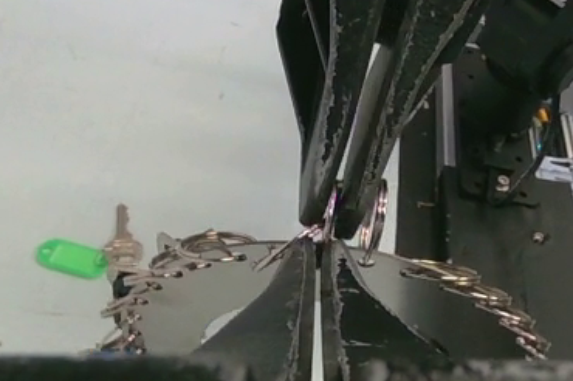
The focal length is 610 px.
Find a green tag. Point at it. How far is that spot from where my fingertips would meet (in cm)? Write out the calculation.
Where the fingertips would meet: at (316, 251), depth ≈ 14.9 cm
Green tag: at (62, 256), depth ≈ 41.2 cm
Ahead = object depth - fingertip depth = 41.2 - 14.9 = 26.3 cm
Right of the fingertips ≈ -17.7 cm
Down from the fingertips ≈ 3.5 cm
Distance = √(ahead² + right² + down²) = √(26.3² + (-17.7)² + 3.5²) = 31.9 cm
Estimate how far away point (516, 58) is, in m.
0.471
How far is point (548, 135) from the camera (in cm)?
51.0
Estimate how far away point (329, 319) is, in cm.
9.5
